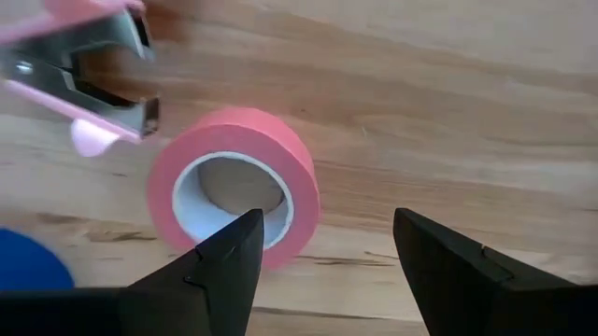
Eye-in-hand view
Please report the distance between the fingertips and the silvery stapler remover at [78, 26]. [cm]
approximately 10.0 centimeters
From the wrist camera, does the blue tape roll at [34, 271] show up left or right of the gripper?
left
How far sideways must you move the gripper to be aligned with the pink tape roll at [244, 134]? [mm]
30 millimeters to the left
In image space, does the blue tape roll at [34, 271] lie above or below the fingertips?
below
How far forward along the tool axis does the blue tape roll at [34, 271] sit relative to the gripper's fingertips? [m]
approximately 0.015 meters
